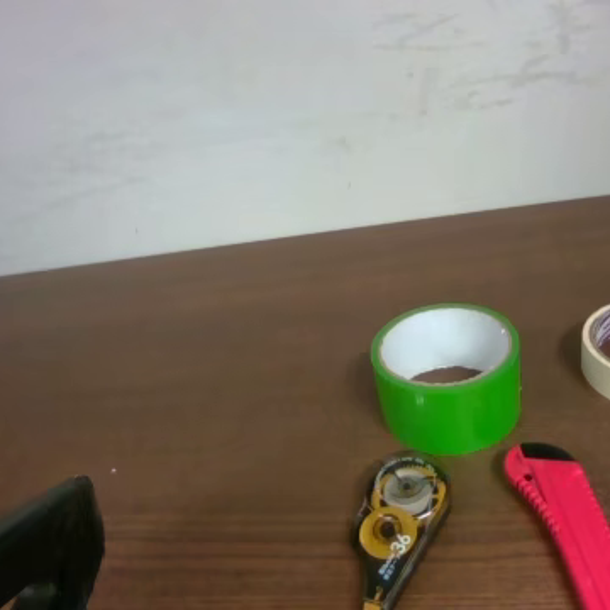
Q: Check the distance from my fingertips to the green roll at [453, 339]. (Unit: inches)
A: I'd put it at 11.4 inches.
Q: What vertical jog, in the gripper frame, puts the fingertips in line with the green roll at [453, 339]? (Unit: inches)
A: The TCP, moving up or down in the gripper's own frame to center on the green roll at [453, 339], needs to go 4.3 inches down.
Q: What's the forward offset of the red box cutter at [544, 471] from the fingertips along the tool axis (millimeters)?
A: Estimated 151 millimeters.
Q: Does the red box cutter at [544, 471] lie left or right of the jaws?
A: My answer: right.
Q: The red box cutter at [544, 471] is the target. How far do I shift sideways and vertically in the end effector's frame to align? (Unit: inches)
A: The gripper should go 3.6 inches right and 4.9 inches down.
